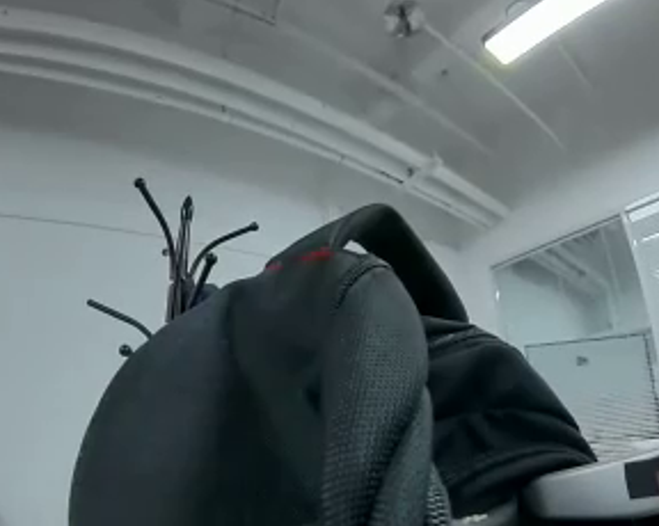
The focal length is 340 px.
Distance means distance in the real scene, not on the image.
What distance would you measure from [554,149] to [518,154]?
31.7 centimetres

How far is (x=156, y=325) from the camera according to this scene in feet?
4.950

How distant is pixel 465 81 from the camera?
8.265ft

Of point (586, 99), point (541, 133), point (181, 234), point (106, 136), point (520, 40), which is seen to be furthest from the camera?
point (541, 133)

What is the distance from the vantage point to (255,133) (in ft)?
7.413

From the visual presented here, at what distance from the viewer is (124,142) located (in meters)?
1.793

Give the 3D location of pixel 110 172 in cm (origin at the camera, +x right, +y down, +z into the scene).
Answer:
(-110.4, -49.5, 169.0)

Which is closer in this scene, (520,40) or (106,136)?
(520,40)

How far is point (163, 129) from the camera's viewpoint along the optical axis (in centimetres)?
194.1

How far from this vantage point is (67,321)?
1323 mm

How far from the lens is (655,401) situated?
5.077 feet

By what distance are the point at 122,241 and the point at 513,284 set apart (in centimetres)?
266.4

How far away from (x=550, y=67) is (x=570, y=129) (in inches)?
19.26

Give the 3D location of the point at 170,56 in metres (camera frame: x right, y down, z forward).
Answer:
(-0.690, -0.913, 1.427)

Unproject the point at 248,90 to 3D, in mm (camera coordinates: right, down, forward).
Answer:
(-386, -816, 1622)

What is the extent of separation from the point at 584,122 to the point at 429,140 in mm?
1219

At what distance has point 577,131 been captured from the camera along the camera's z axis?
2.204 m

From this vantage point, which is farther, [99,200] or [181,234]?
[99,200]

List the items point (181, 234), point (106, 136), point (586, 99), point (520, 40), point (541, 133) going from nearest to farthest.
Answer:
point (181, 234) → point (520, 40) → point (106, 136) → point (586, 99) → point (541, 133)

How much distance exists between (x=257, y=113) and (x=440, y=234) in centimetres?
175.4

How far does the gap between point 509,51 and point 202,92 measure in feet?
4.767

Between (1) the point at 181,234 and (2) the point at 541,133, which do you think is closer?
(1) the point at 181,234

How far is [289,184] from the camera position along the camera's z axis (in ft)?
7.361
